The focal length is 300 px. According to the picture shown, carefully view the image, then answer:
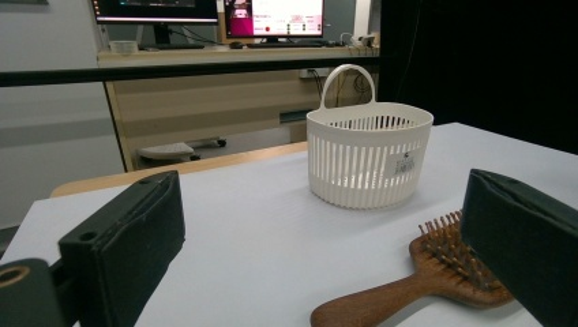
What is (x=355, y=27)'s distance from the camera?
2.859m

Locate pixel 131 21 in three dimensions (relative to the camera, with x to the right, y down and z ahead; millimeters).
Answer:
(-795, -718, 1478)

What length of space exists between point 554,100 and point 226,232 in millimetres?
1024

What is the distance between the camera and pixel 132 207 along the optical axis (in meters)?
0.068

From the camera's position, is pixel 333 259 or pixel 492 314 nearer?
pixel 492 314

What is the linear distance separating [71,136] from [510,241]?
1.465m

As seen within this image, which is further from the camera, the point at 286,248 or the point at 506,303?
the point at 286,248

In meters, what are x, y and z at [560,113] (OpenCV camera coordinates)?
(0.779, -0.144, 0.844)

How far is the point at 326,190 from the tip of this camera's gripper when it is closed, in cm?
25.0

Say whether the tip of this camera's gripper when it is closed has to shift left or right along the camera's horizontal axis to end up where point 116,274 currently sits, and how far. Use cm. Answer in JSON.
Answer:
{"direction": "left", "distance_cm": 4.4}

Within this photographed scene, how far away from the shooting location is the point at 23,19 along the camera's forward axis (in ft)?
3.304

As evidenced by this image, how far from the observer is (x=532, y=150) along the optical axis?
52.1 cm

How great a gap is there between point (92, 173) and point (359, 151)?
4.374 ft

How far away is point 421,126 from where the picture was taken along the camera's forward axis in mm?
321

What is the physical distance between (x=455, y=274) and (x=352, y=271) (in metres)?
0.081

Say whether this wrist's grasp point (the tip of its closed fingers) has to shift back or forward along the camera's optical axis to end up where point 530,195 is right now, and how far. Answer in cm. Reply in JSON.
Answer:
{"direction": "back", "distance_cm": 4.4}

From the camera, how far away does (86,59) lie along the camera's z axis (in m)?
1.123

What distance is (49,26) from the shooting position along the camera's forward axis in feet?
3.425

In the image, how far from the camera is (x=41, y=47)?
105.0 centimetres

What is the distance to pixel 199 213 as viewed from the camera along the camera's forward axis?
348mm

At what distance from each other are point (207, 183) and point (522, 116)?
1019 millimetres

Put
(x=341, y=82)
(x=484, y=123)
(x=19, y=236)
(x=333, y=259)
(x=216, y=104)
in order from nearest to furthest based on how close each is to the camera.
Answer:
(x=333, y=259), (x=19, y=236), (x=484, y=123), (x=216, y=104), (x=341, y=82)

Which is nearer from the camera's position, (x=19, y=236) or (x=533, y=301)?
(x=533, y=301)

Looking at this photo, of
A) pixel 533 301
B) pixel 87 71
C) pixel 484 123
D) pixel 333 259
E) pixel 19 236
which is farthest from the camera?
pixel 484 123

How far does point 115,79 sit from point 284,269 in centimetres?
96.5

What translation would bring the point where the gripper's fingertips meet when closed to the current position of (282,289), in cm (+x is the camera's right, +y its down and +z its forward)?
(-1.5, 9.6, 12.9)

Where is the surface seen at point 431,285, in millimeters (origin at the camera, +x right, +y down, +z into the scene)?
(108, 93, 224)
